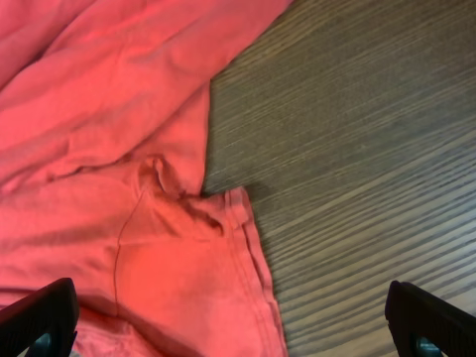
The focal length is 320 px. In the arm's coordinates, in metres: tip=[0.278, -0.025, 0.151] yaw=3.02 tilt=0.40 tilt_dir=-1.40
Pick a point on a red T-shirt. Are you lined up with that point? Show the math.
Red T-shirt: at (66, 80)
Spot straight below the gripper: (264, 211)
Gap right in the picture: about -0.167 m
Gap up in the picture: about 0.107 m
Picture right, in the arm's axes = (cos(yaw), sin(yaw)) = (cos(3.02), sin(3.02)) = (-0.993, 0.121)
Picture up, in the arm's axes = (-sin(yaw), cos(yaw)) = (-0.121, -0.993)
Move = gap right * picture right + gap up * picture up = -0.167 * (-0.993, 0.121) + 0.107 * (-0.121, -0.993) = (0.153, -0.126) m
Goal = tip + move = (0.278, -0.025) + (0.153, -0.126) = (0.431, -0.151) m
Distance to move = sqrt(0.153^2 + (-0.126)^2) = 0.198 m
Lined up (within 0.02 m)? 0.198 >= 0.02, so no
